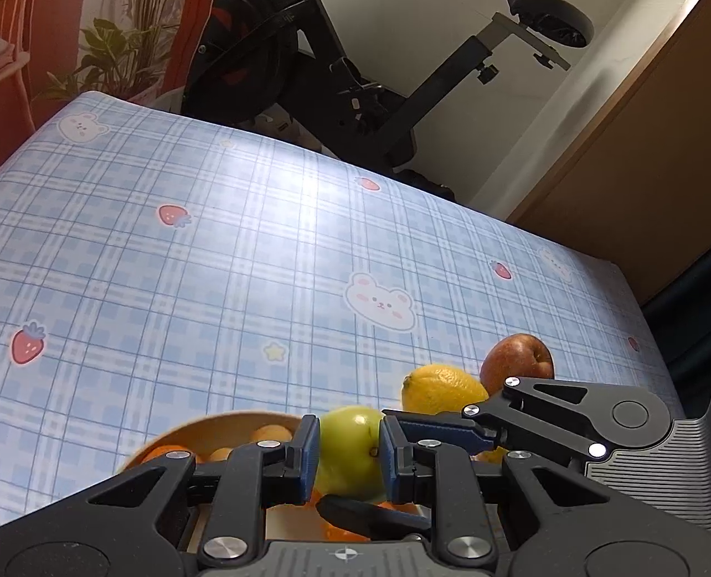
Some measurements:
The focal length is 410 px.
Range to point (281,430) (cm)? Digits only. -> 21.8
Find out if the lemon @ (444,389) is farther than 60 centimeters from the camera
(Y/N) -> N.
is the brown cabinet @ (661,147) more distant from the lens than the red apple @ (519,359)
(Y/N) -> Y.
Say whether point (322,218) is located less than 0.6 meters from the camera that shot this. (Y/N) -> Y.
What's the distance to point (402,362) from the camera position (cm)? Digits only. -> 32.0
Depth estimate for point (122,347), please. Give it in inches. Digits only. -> 9.2
